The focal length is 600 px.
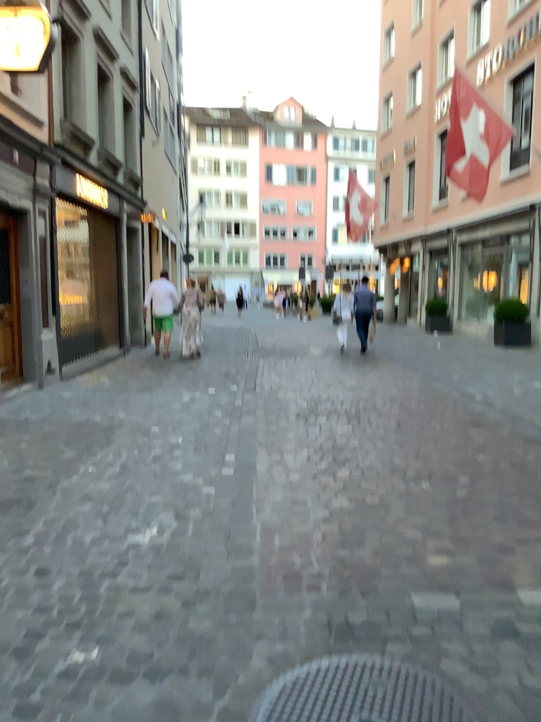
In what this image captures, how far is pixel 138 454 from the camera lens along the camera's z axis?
4824 mm

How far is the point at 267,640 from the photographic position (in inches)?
88.9

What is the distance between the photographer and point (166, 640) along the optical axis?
2301 mm

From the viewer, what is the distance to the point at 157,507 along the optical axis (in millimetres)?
3699

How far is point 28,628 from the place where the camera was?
2365mm

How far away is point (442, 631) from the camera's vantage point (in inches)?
89.6

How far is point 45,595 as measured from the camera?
259 centimetres

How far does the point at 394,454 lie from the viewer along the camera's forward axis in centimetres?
428

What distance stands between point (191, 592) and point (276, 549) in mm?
549

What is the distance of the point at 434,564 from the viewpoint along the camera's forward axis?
2879 millimetres

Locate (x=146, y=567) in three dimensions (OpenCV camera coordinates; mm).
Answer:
(-590, 1026, 2877)

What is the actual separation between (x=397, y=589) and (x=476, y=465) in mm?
1605

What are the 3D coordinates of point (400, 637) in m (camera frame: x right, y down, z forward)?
(0.49, 1.06, 2.24)

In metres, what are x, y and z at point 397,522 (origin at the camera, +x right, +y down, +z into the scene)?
(0.71, 0.93, 3.30)

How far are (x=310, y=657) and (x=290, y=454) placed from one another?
2363 mm

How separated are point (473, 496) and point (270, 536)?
49.4 inches

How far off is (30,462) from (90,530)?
4.92ft

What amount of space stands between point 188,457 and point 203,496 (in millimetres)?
838
